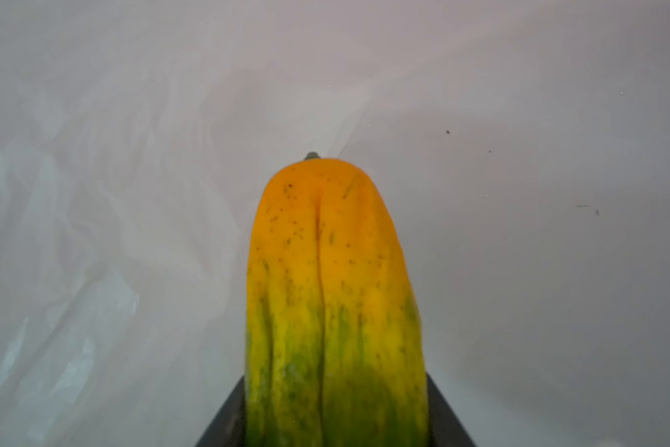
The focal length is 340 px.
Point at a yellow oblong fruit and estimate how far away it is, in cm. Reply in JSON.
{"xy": [336, 391], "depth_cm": 6.9}
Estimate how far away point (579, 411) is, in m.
0.171
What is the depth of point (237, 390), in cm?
8.5
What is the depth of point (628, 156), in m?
0.202
